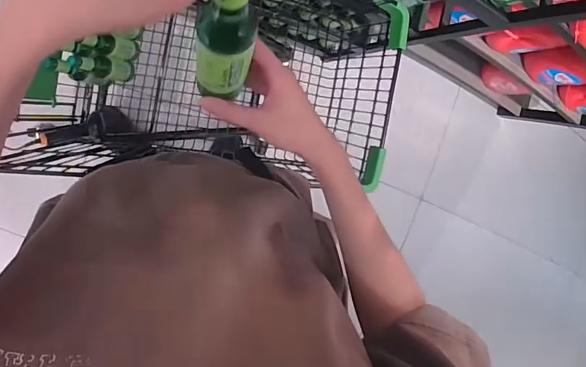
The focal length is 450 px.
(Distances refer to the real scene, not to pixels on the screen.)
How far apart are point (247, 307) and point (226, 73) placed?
19.4cm

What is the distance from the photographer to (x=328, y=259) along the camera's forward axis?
0.463 m

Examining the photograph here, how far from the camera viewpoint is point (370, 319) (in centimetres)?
42.7

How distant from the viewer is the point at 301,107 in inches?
17.17

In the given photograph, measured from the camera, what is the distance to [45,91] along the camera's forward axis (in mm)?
760

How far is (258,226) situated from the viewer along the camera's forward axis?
0.423m

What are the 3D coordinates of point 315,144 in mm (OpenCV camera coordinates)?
(22, -38, 441)

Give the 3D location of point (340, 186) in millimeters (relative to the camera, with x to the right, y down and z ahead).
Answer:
(48, 3, 443)

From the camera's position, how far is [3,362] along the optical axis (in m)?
0.188

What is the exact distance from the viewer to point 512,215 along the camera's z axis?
1.638 metres

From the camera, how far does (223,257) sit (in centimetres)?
35.6

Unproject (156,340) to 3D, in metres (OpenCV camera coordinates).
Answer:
(-0.078, 0.093, 0.246)

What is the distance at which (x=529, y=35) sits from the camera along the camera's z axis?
910mm
